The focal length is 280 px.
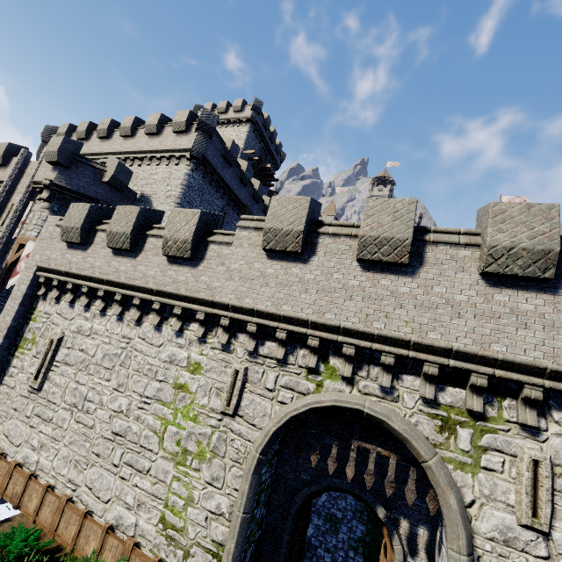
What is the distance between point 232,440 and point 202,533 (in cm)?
246

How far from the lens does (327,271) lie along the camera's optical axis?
836cm

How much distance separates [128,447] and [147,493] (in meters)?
1.56

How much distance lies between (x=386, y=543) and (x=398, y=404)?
4869 millimetres

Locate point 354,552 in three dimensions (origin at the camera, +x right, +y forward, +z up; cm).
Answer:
(305, 1170, -1131)

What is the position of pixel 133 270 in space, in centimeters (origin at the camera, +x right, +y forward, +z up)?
(-580, 1102, 40)

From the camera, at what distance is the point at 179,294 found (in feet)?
32.4

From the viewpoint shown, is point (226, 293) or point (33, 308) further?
point (33, 308)

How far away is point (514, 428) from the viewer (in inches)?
249

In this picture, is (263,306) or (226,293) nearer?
(263,306)

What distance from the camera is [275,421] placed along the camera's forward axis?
7832 mm

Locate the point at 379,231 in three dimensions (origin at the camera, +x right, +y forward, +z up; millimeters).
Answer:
(2697, 7672, 1355)

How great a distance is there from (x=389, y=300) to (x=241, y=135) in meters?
37.7

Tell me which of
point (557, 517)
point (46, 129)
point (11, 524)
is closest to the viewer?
point (557, 517)

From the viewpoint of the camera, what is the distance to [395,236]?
24.6ft

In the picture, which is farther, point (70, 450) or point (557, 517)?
point (70, 450)

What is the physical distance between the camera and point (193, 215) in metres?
10.1

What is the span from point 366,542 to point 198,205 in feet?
75.6

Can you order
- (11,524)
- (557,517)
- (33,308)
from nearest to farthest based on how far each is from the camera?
(557,517), (11,524), (33,308)

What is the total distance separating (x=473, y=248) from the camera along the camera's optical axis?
7262mm

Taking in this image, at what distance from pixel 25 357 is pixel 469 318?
54.9ft

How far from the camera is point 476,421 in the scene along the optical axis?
6.58m

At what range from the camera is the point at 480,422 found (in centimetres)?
655
